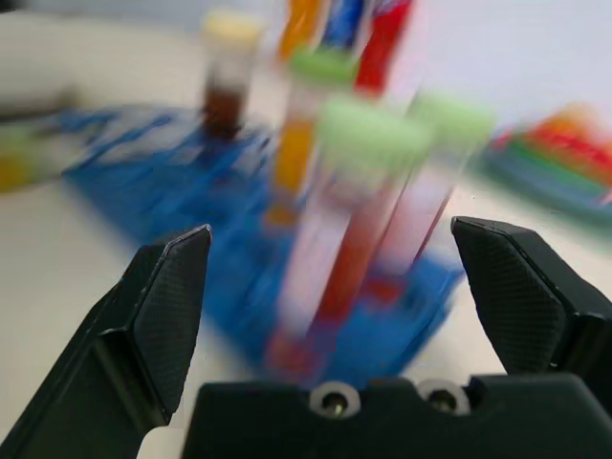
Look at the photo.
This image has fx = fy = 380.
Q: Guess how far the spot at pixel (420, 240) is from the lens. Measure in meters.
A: ~0.167 meters
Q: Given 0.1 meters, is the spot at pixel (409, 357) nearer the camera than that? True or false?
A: False
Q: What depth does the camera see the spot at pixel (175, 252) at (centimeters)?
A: ~7.9 centimeters
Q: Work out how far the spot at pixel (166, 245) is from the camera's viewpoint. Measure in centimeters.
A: ~8.0 centimeters
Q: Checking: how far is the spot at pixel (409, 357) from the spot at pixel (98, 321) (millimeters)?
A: ~152 millimeters
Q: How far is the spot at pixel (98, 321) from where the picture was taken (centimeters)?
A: ~6.1 centimeters
